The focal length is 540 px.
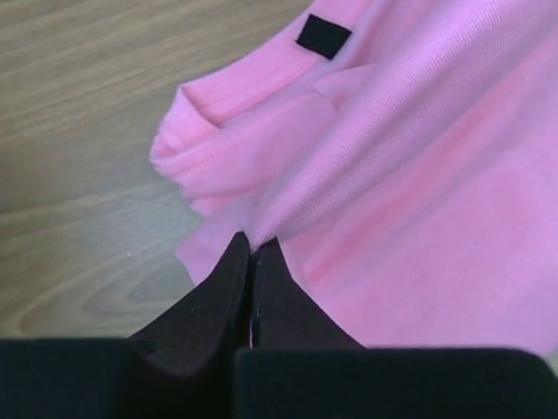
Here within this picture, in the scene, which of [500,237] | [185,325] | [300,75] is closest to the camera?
[185,325]

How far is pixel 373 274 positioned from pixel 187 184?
90 mm

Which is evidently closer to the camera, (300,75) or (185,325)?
(185,325)

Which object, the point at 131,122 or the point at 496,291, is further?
the point at 131,122

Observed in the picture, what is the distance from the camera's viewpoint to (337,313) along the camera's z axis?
227 mm

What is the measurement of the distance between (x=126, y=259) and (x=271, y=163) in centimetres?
8.7

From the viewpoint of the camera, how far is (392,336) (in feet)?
0.754

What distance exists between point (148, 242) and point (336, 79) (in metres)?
0.117

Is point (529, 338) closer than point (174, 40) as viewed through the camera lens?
Yes

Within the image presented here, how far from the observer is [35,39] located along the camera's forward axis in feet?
0.852

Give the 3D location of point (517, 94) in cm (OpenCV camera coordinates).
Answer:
(9.2, -4.4, 20.6)

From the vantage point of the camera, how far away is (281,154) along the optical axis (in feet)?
0.772

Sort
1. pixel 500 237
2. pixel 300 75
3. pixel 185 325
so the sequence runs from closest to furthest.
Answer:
pixel 185 325 → pixel 500 237 → pixel 300 75

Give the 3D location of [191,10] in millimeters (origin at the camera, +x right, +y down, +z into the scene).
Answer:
(-42, -95, 253)

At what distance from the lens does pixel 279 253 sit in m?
0.127

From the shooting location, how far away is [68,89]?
26.0 centimetres

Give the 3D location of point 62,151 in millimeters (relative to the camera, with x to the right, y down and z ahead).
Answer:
(-105, -28, 261)

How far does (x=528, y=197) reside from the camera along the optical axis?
0.216 meters

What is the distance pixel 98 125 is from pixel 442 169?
0.161 metres

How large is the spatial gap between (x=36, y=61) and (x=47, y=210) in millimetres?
73

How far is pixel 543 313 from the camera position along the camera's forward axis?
223 mm

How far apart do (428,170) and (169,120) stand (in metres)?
0.117

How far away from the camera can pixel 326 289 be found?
0.224 meters
